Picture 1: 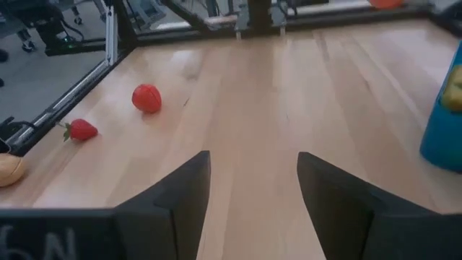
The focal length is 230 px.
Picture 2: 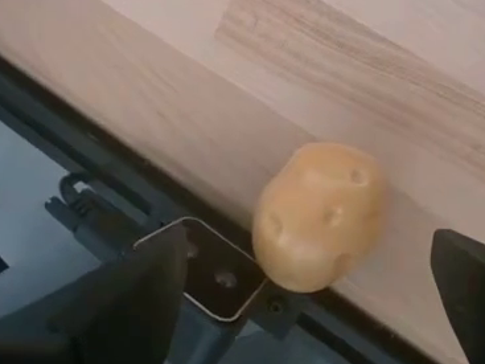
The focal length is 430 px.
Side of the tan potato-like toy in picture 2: right.
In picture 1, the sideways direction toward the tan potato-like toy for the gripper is left.
